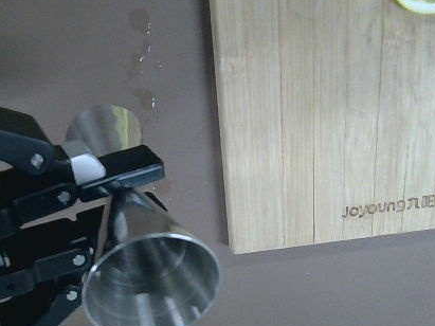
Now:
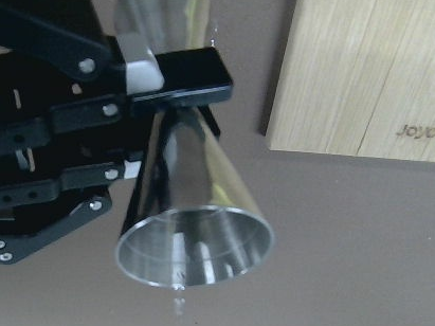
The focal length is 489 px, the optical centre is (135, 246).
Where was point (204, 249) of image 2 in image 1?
[170, 301]
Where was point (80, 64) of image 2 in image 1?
[31, 158]
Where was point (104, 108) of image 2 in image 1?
[58, 196]
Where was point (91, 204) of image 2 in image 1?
[67, 295]
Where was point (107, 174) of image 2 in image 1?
[75, 260]
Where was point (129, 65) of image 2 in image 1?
[73, 159]
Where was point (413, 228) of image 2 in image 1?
[395, 303]
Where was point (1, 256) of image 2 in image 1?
out of view
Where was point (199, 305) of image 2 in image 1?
out of view
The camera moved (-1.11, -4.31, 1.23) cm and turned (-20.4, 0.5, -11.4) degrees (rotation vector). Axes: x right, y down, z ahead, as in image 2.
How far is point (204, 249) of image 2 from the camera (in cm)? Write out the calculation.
In image 1: (170, 301)
Lens distortion: small
With the camera's turn undone = (170, 301) rotated by (20.4, -0.5, 11.4) degrees = (172, 131)
Disparity in y = 131 - 249 = -118 px
Pixels from centre = 131 - 246 = -115 px
Depth = (focal length × move down - pixels from centre × move ahead) / disparity = (489 × (-4.31) - (-115) × 1.23) / (-118) = (-2107.59 - (-141.45)) / (-118) = -1966.14 / (-118) = 16.7 cm
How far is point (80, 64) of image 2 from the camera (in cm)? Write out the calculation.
In image 1: (31, 158)
Lens distortion: small
With the camera's turn undone = (31, 158) rotated by (20.4, -0.5, 11.4) degrees = (52, -66)
Disparity in y = -66 - 64 = -130 px
Pixels from centre = -66 - 246 = -312 px
Depth = (focal length × move down - pixels from centre × move ahead) / disparity = (489 × (-4.31) - (-312) × 1.23) / (-130) = (-2107.59 - (-383.76)) / (-130) = -1723.83 / (-130) = 13.3 cm
